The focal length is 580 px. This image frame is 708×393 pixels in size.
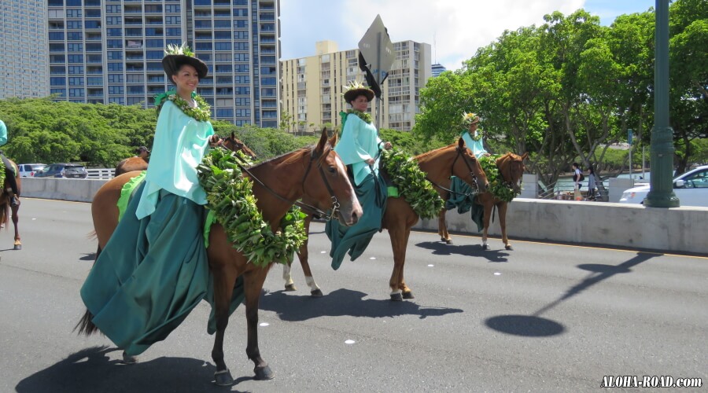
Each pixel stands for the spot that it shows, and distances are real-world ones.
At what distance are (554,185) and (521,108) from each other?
23.7 feet

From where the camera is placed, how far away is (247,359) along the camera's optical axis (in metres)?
5.54

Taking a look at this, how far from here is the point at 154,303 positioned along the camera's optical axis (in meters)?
4.72

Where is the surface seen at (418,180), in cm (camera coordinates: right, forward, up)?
(89, 796, 22)

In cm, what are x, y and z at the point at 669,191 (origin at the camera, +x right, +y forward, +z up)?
(670, 1231, 11)

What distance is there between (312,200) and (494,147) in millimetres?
46627

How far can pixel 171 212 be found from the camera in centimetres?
481

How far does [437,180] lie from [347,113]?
166 centimetres

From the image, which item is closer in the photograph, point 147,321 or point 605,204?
point 147,321

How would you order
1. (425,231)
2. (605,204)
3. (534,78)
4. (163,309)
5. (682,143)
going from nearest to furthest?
(163,309) < (605,204) < (425,231) < (534,78) < (682,143)

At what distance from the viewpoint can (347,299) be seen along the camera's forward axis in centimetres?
789

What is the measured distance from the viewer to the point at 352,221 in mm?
4875

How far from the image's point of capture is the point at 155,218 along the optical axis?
15.8 feet

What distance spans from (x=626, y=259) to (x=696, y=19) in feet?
76.4

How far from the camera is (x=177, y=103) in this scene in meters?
5.07

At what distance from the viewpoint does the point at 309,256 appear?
1121cm

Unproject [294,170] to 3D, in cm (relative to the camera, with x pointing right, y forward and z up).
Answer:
(-52, 509, 23)

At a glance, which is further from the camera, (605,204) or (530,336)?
(605,204)

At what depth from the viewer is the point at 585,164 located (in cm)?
3762

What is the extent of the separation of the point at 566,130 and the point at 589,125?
62.8 inches

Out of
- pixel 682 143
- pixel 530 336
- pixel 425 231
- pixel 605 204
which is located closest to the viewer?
pixel 530 336

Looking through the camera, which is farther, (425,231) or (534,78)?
(534,78)

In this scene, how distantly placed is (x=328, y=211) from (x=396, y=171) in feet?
10.3
